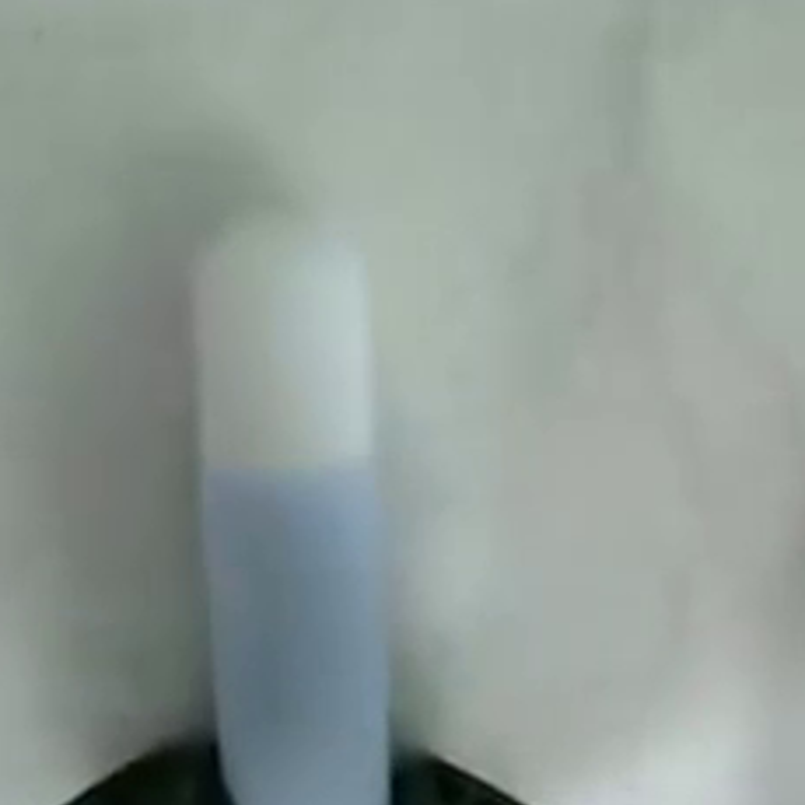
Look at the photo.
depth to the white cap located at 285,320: 121 mm
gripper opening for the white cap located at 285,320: 13 mm
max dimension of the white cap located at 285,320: 19 mm
